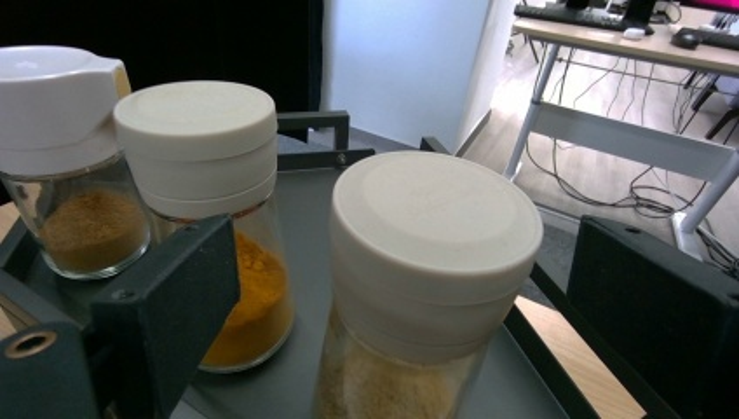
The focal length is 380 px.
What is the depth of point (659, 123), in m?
2.42
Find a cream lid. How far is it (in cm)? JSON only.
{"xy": [63, 84], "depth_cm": 17.5}
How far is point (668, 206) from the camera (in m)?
1.70
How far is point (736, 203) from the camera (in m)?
1.88
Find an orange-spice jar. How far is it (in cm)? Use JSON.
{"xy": [196, 126], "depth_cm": 12.8}
